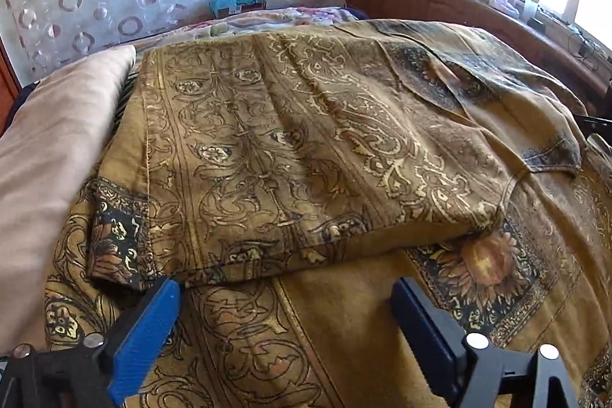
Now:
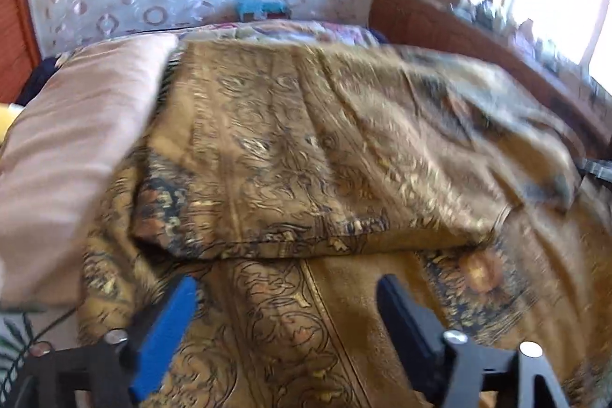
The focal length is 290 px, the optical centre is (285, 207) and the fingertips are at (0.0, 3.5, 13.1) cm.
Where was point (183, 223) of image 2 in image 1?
[142, 254]
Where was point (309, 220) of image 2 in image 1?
[276, 233]
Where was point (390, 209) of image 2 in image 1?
[372, 204]
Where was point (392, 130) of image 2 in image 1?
[369, 111]
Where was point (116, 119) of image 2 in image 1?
[69, 149]
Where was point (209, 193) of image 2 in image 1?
[167, 216]
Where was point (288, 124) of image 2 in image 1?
[251, 122]
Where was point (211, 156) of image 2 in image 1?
[165, 174]
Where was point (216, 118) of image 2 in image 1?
[171, 129]
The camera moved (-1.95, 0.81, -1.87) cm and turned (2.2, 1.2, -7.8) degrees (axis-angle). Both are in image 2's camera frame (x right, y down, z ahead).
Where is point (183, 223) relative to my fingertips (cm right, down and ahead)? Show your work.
Match in image 1: (142, 254)
Lens distortion: too large to triangulate
Estimated depth ≈ 12.9 cm
Right of the camera ≈ -4.7 cm
Down from the camera ≈ 0.8 cm
From the fingertips = (right, down, depth) − fingertips = (-4.7, 0.8, 12.9) − (0.0, 3.5, 13.1) = (-4.7, -2.7, -0.2) cm
Between the fingers? no
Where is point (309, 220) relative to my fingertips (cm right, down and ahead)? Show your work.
Match in image 1: (276, 233)
Lens distortion: small
With the camera's turn undone = (276, 233) rotated by (-2.2, -1.2, 7.8) degrees = (266, 242)
Disparity in x = 266 − 309 = -43 px
Pixels from centre = 266 − 285 = -19 px
Depth = (focal length × move right − pixels from centre × move ahead) / disparity = (290 × (-1.95) − (-19) × (-1.87)) / (-43) = (-565.5 − 35.53) / (-43) = -601.03 / (-43) = 14.0 cm
Right of the camera = (x − centre x) × depth / focal length = (309 − 285) × 14.0 / 290 = 1.2 cm
Down from the camera = (y − centre y) × depth / focal length = (220 − 207) × 14.0 / 290 = 0.6 cm
From the fingertips = (right, down, depth) − fingertips = (1.2, 0.6, 14.0) − (0.0, 3.5, 13.1) = (1.2, -2.9, 0.9) cm
Between the fingers? no
